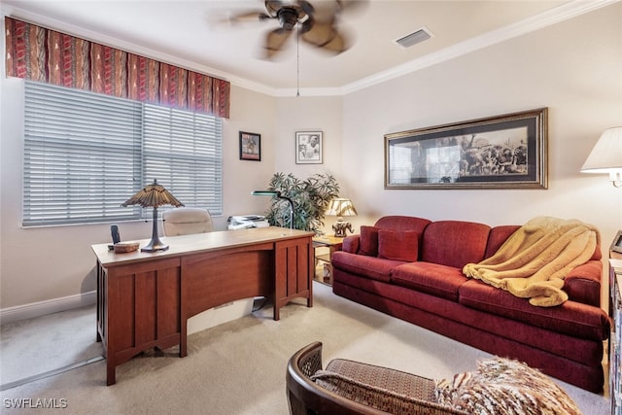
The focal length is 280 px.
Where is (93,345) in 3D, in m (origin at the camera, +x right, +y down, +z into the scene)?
(-1.73, 1.10, 2.23)

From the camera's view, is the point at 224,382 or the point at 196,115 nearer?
the point at 224,382

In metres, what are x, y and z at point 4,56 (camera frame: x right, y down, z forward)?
(-2.78, -1.37, 2.54)

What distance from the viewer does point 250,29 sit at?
2.78 meters

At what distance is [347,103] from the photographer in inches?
174

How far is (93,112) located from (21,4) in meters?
0.97

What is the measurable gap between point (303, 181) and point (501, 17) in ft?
9.93

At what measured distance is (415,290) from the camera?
2545 mm

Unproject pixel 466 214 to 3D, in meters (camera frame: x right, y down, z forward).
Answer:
(1.76, 0.08, 3.17)

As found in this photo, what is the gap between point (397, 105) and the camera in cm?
381

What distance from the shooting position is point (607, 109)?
2.31 meters

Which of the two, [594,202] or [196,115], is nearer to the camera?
[594,202]

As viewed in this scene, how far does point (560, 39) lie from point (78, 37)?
4.63m

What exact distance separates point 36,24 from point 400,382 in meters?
4.05

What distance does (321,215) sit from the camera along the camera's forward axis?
416 cm

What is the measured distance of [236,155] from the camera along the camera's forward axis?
420 cm

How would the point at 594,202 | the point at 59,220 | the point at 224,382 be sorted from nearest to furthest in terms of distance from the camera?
the point at 224,382 < the point at 594,202 < the point at 59,220

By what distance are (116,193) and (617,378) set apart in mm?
4135

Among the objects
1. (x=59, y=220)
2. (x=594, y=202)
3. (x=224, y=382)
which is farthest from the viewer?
(x=59, y=220)

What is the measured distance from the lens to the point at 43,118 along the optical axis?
2.76m

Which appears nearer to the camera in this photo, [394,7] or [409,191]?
[394,7]

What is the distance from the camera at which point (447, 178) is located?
331 centimetres

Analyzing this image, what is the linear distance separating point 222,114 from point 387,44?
7.61ft
